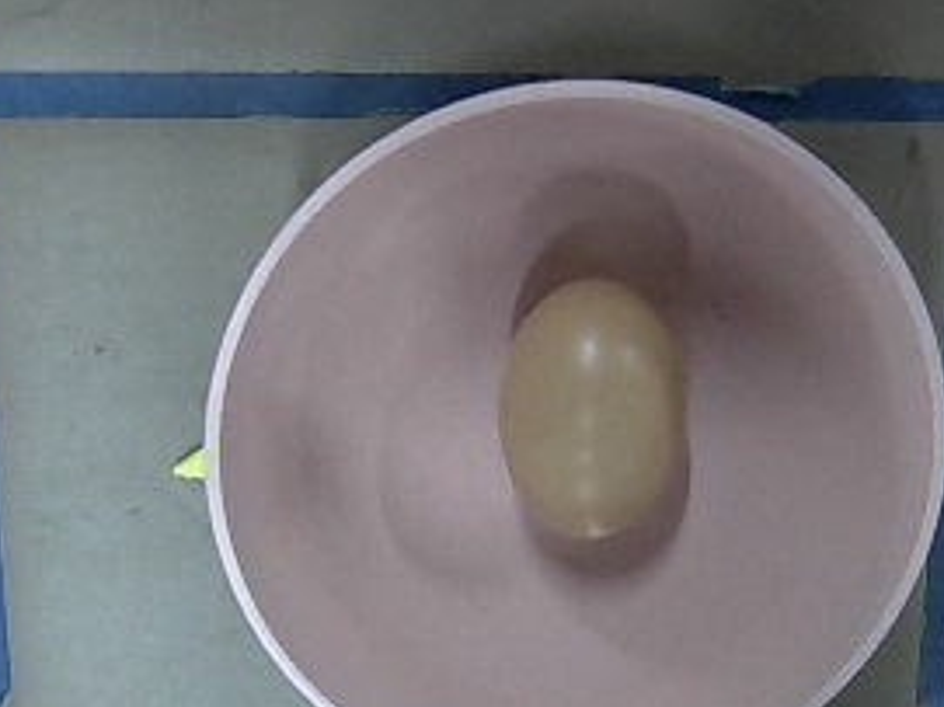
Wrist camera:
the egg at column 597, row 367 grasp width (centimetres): 4.1
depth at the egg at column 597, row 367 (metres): 0.352
